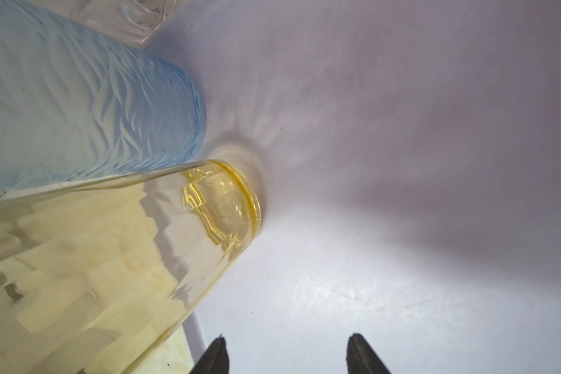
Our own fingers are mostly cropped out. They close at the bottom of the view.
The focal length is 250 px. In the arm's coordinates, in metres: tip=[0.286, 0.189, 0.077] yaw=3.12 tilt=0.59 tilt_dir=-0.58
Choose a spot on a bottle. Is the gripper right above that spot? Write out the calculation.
Bottle: pixel (60, 107)
Spot straight below the gripper: (336, 281)
Gap right in the image: about -0.085 m
Gap up in the image: about 0.086 m
Image right, in the arm's axes = (cos(yaw), sin(yaw)) = (cos(3.12), sin(3.12)) = (-1.000, 0.022)
Image up, in the arm's axes = (-sin(yaw), cos(yaw)) = (-0.022, -1.000)
Move = gap right * image right + gap up * image up = -0.085 * (-1.000, 0.022) + 0.086 * (-0.022, -1.000) = (0.083, -0.088) m
Goal = tip + move = (0.286, 0.189) + (0.083, -0.088) = (0.369, 0.101) m
Distance to move = sqrt(0.083^2 + (-0.088)^2) = 0.121 m
Lined up (within 0.02 m)? 0.121 >= 0.02, so no
